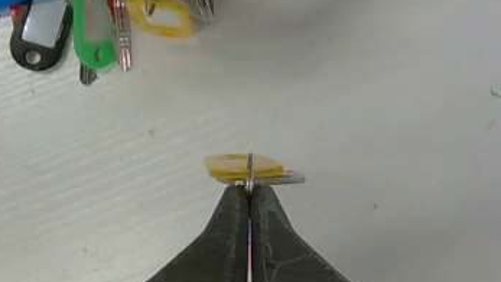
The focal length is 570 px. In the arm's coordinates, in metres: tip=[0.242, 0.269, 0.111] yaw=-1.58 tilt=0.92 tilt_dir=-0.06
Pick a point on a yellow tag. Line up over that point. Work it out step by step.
Yellow tag: pixel (169, 18)
Where the gripper would land: (235, 177)
Offset right in the picture ~ -0.029 m
Offset up in the picture ~ 0.070 m
Picture right, in the arm's axes = (cos(yaw), sin(yaw)) = (cos(-1.58), sin(-1.58)) = (-0.009, -1.000)
Picture up, in the arm's axes = (-sin(yaw), cos(yaw)) = (1.000, -0.009)
Move = offset right * picture right + offset up * picture up = -0.029 * (-0.009, -1.000) + 0.070 * (1.000, -0.009) = (0.070, 0.028) m
Goal = tip + move = (0.242, 0.269) + (0.070, 0.028) = (0.312, 0.297) m
Distance to move = sqrt(0.070**2 + 0.028**2) = 0.075 m
Lined up before moving (within 0.02 m)? 0.075 >= 0.02, so no
